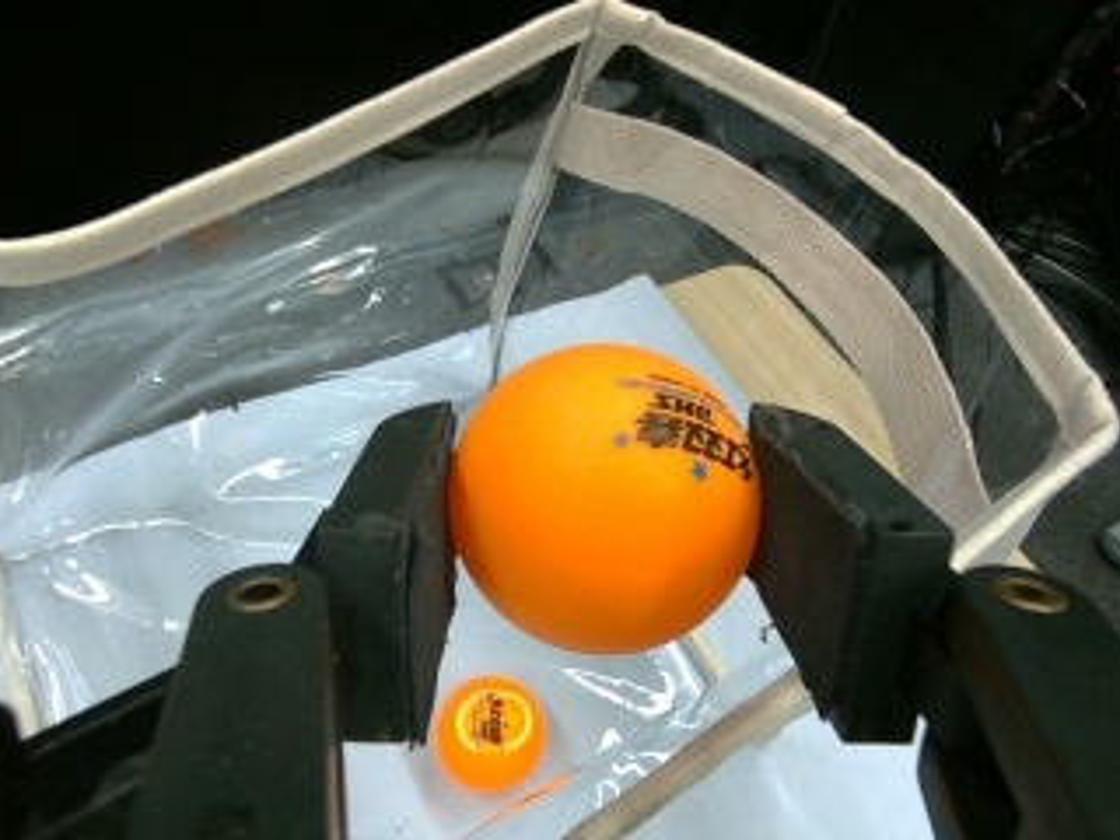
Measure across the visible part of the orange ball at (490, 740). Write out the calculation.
Actual size ≈ 3.7 cm
Edges: (490, 677), (490, 789)
Apparent size = 789 - 677 = 112 px
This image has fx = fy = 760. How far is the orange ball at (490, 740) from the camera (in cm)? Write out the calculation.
Depth = focal length · actual size / apparent size = 760 · 3.7 / 112 = 25.1 cm
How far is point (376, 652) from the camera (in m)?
0.07
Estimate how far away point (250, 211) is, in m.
0.18
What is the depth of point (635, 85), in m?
0.23
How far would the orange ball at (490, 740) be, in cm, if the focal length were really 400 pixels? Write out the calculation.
Depth = focal length · actual size / apparent size = 400 · 3.7 / 112 = 13.2 cm
